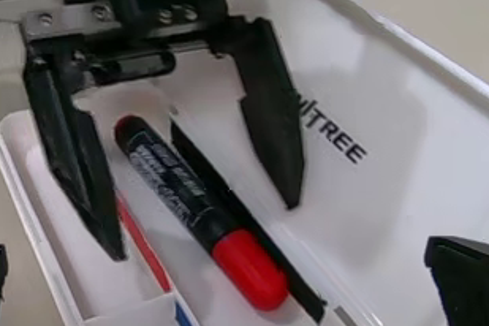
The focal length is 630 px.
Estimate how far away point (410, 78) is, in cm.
21.6
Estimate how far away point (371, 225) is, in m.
0.222
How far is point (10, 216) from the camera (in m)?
0.278
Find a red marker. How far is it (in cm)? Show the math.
Pixel: (200, 216)
Opposite edges: (183, 227), (215, 200)
Apparent size = sqrt((215 - 183)^2 + (227 - 200)^2) = 42 px
Real size ≈ 1.7 cm
Depth = focal length * real size / apparent size = 630 * 1.7 / 42 = 25.5 cm
